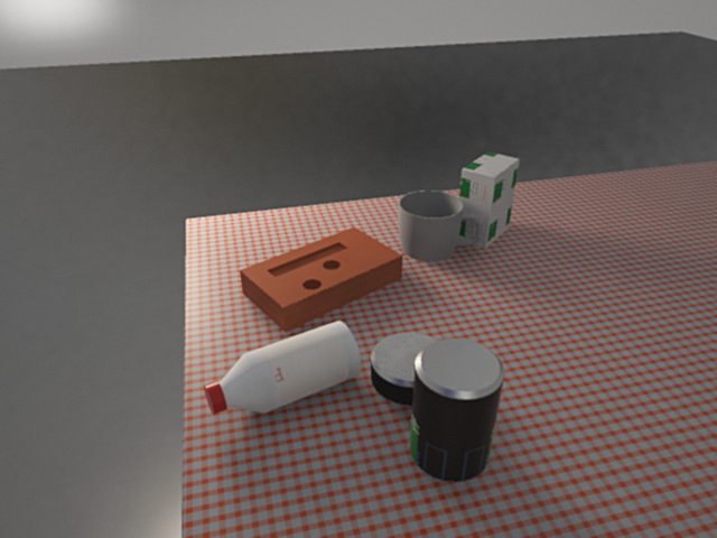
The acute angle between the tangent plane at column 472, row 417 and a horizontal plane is 90°.
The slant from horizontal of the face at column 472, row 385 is 1°.
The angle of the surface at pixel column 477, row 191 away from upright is 0°.
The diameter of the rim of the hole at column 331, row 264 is 0.9 inches.
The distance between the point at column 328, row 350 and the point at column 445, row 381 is 6.0 inches.
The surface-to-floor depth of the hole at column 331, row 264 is 0.3 inches.
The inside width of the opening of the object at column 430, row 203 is 3.5 inches.
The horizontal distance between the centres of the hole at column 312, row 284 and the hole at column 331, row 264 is 2.0 inches.
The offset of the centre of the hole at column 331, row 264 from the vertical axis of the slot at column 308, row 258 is 1.4 inches.
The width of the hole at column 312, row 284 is 0.9 inches.
